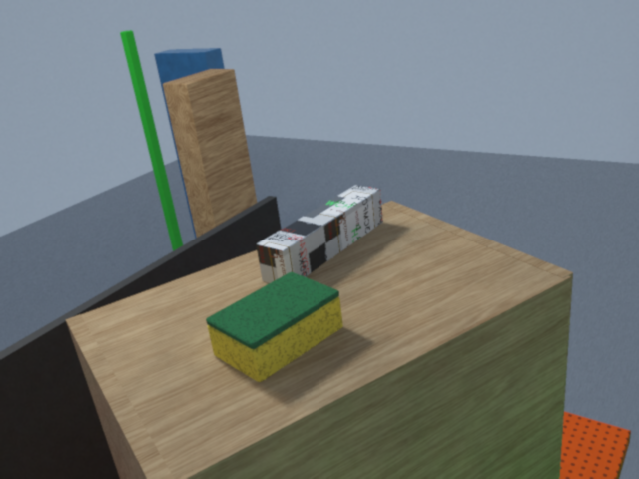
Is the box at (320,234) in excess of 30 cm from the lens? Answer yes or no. yes
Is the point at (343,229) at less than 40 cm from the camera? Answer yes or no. no
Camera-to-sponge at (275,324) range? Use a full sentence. The estimated depth of the sponge at (275,324) from the camera is 50.8 cm.
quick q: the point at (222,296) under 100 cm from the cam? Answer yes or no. yes
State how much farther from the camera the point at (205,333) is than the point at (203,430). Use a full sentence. Relative to the camera, the point at (205,333) is deeper than the point at (203,430) by 12.1 cm.
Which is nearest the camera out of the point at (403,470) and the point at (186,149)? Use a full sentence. Comparing the point at (403,470) with the point at (186,149), the nearer to the camera is the point at (403,470).
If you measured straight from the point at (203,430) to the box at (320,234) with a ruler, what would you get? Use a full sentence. distance from the point at (203,430) to the box at (320,234) is roughly 27.1 cm
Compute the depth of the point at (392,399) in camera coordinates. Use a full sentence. The depth of the point at (392,399) is 51.0 cm.
